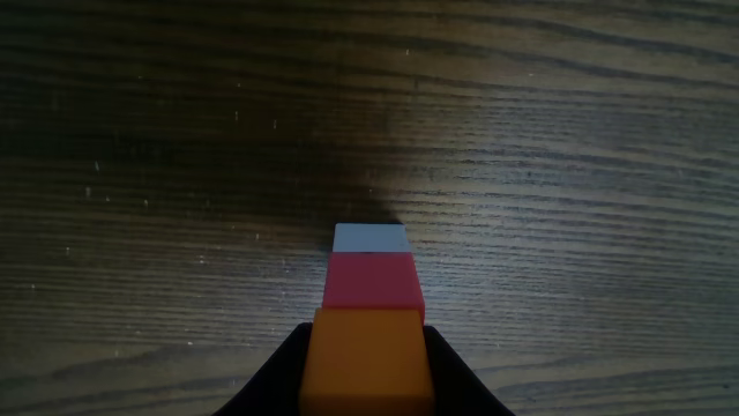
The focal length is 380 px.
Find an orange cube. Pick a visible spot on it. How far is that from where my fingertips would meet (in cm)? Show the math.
Where the fingertips would meet: pixel (362, 347), depth ≈ 9.6 cm
Orange cube: pixel (365, 373), depth ≈ 7.8 cm
Ahead = object depth - fingertip depth = 7.8 - 9.6 = -1.8 cm
Right of the fingertips ≈ 0.1 cm
Down from the fingertips ≈ -0.1 cm
Straight-line distance = √(ahead² + right² + down²) = √((-1.8)² + 0.1² + (-0.1)²) = 1.8 cm
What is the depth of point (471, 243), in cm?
14.5
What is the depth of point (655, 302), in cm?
15.6
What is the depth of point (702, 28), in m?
0.119
